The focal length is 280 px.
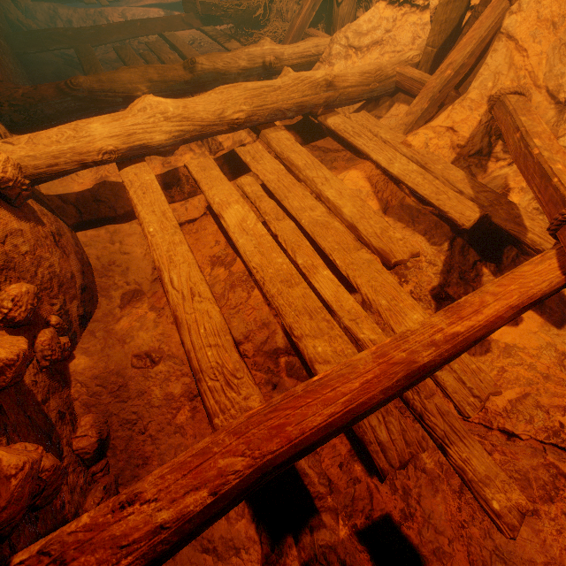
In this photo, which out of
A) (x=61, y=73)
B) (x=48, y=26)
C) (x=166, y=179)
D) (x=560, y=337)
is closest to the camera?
(x=560, y=337)

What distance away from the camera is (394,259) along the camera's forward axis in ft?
5.97

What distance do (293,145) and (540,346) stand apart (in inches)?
98.1

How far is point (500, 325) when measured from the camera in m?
1.37

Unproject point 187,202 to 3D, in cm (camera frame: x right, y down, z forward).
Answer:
(-103, -87, 308)

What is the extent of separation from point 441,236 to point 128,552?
8.38 feet

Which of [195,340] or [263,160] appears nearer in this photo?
[195,340]

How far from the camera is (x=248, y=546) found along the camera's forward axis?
1439 mm

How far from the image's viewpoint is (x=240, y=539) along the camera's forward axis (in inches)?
57.6

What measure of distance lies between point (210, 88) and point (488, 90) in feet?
9.54

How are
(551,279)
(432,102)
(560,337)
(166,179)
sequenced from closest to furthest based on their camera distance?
1. (551,279)
2. (560,337)
3. (432,102)
4. (166,179)

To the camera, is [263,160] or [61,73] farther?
[61,73]

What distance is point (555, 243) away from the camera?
1.70 m

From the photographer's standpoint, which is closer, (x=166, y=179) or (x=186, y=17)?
(x=166, y=179)

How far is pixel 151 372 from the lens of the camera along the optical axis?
208 cm

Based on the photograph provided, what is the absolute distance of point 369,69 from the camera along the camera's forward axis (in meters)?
3.01

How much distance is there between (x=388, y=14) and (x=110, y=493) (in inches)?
213

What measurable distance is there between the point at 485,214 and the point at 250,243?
1.73 meters

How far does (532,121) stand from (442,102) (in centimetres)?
105

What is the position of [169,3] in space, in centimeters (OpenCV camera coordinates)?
(-298, -731, 741)

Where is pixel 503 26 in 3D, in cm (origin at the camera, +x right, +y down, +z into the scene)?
(189, -220, 242)

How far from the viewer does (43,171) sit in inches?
85.3

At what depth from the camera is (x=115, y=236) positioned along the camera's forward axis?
2795mm
